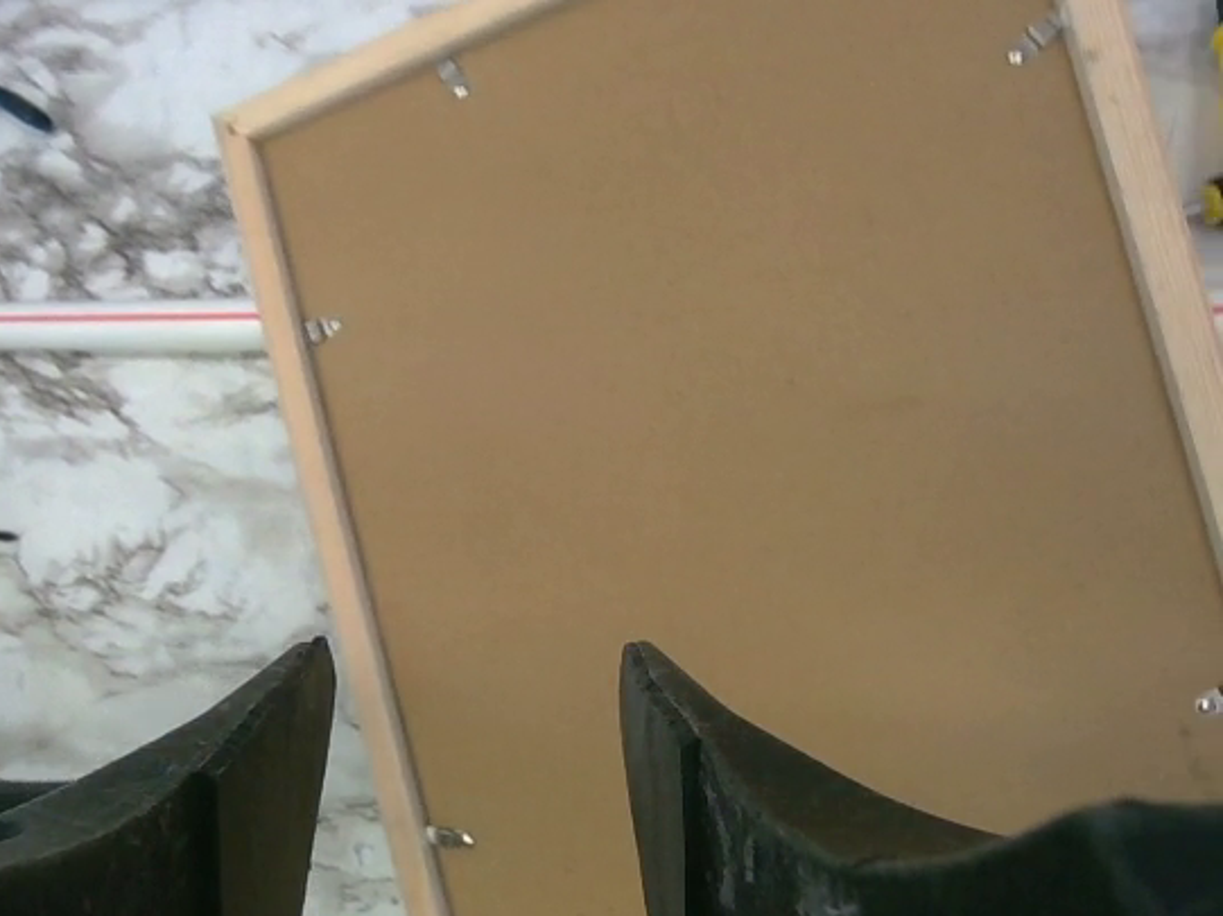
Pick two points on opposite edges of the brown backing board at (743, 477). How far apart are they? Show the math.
Actual size ≈ 30.7 cm
Edge pixels: (364, 578), (1163, 366)
Size in pixels = sqrt((1163 - 364)^2 + (578 - 366)^2) = 827 px
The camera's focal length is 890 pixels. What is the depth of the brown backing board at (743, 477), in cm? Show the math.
Depth = focal length * actual size / size in pixels = 890 * 30.7 / 827 = 33.0 cm
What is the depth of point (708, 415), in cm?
34.1
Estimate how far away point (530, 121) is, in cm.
35.6
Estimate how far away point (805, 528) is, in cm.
33.2
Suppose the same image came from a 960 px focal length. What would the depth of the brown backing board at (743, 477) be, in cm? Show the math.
Depth = focal length * actual size / size in pixels = 960 * 30.7 / 827 = 35.6 cm
